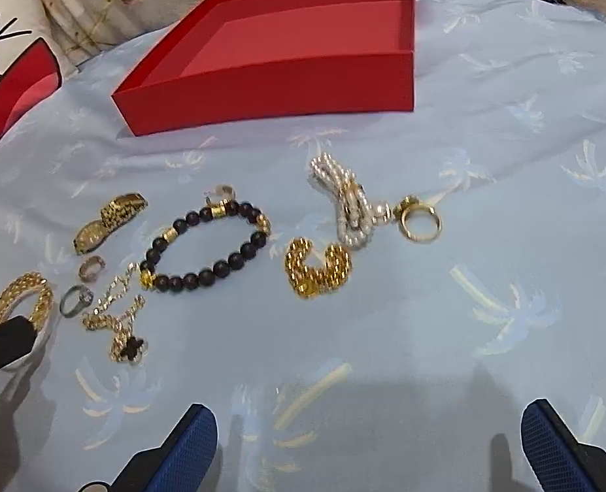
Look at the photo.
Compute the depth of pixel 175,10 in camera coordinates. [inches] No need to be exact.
About 20 inches.
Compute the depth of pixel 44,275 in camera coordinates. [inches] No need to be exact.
About 9 inches.
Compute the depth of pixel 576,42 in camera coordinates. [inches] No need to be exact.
About 12 inches.
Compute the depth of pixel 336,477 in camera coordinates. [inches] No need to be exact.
About 5 inches.
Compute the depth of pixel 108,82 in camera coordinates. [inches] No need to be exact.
About 18 inches.
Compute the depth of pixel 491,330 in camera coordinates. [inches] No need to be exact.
About 6 inches.
